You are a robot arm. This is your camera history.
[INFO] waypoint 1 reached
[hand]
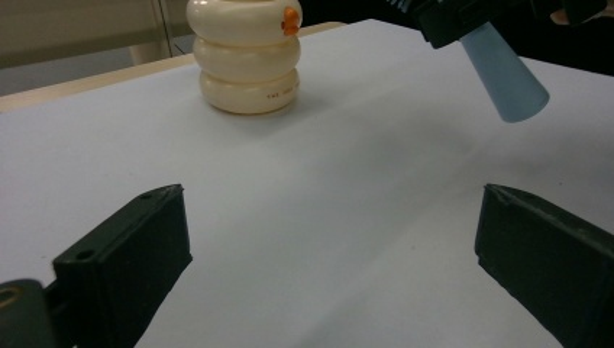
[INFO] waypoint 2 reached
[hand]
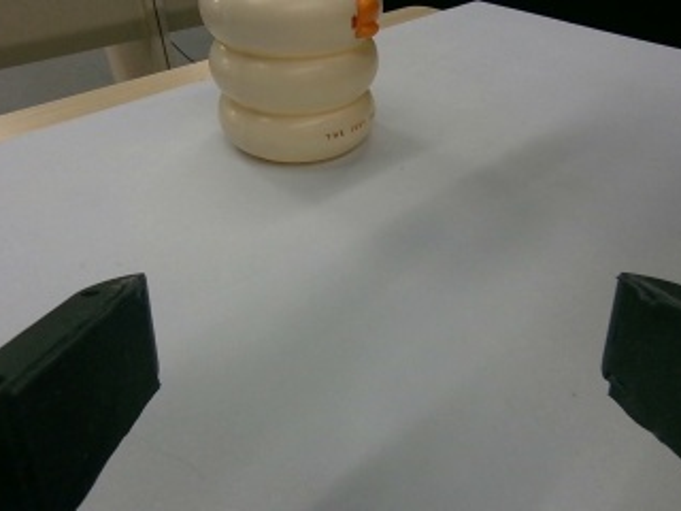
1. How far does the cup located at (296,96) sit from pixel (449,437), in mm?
About 189 mm.
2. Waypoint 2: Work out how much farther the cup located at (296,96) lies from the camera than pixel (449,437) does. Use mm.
About 92 mm.
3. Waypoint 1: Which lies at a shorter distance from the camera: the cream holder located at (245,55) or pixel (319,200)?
Pixel (319,200).
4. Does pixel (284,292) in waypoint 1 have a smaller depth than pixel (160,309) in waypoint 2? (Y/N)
Y.
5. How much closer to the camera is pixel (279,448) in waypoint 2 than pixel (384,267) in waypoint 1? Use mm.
26 mm.
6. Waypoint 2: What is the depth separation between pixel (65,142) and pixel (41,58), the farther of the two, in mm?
About 1045 mm.
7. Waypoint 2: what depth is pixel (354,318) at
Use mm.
About 203 mm.
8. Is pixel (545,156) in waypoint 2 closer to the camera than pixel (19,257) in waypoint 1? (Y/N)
N.
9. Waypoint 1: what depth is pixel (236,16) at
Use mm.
About 254 mm.
